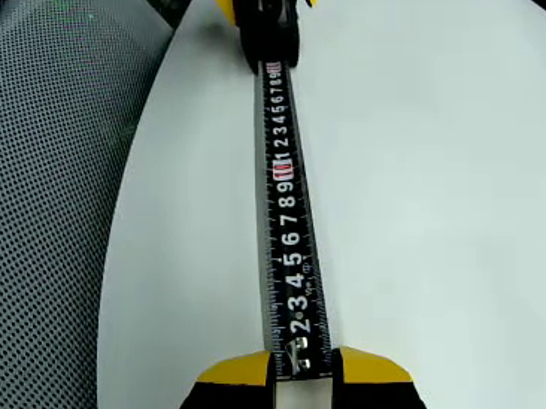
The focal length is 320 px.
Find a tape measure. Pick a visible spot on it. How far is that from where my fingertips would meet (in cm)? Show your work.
Where the fingertips would meet: at (312, 339), depth ~ 12.5 cm
Tape measure: at (299, 338), depth ~ 11.4 cm
Forward = object depth - fingertip depth = 11.4 - 12.5 = -1.1 cm
Right of the fingertips ~ -0.6 cm
Down from the fingertips ~ -0.6 cm
Straight-line distance = sqrt(forward**2 + right**2 + down**2) = sqrt((-1.1)**2 + (-0.6)**2 + (-0.6)**2) = 1.4 cm
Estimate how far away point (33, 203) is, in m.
0.143
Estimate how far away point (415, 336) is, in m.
0.125
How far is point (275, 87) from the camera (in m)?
0.206
